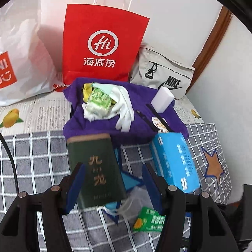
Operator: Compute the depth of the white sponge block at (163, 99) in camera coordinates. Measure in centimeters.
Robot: 37.4 centimeters, roughly.
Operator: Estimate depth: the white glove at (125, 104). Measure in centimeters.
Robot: I'd say 26.6 centimeters.
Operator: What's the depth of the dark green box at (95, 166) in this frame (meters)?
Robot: I'd estimate 0.173 meters.
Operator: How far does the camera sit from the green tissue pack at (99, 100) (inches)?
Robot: Close to 10.5 inches.
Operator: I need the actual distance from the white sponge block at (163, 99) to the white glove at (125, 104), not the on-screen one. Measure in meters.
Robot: Straight line: 0.170 meters.
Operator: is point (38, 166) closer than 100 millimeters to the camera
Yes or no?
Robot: no
